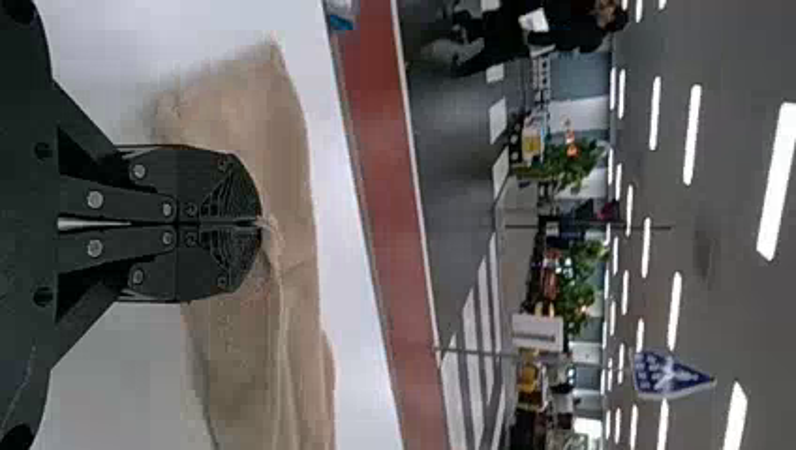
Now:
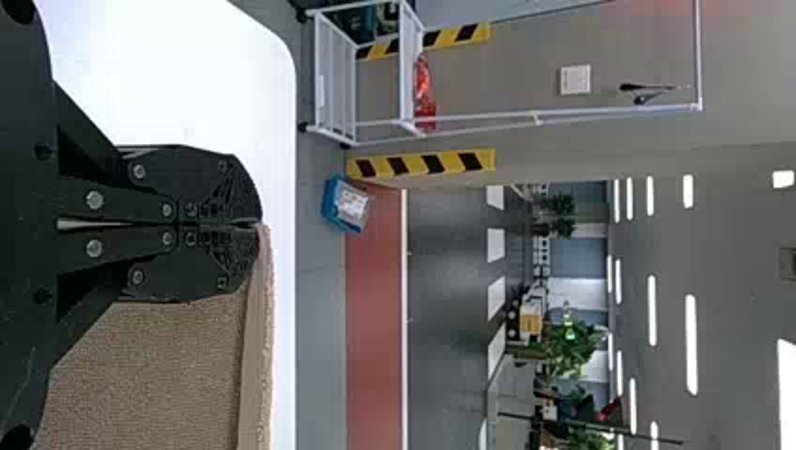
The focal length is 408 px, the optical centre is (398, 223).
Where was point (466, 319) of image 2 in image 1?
[469, 145]
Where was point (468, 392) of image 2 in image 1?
[477, 212]
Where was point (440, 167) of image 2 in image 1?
out of view
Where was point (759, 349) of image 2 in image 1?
[759, 122]
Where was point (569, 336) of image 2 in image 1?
[571, 152]
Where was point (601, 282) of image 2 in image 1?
[604, 99]
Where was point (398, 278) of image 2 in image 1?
[399, 89]
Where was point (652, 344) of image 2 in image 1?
[651, 149]
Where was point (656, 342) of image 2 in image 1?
[655, 147]
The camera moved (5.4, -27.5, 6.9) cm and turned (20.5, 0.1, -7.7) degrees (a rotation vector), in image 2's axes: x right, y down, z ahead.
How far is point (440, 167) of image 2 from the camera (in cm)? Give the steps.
In image 1: out of view, so can't triangulate
Depth by eye ~ 204.7 cm
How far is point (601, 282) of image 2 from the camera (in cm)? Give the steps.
In image 1: (604, 99)
Lens distortion: small
Corrected for the turn = (604, 99) rotated by (-20.5, -0.1, 7.7) degrees = (602, 276)
Disparity in y = 276 - 282 = -6 px, too small to triangulate
Depth by eye ~ 1392.2 cm
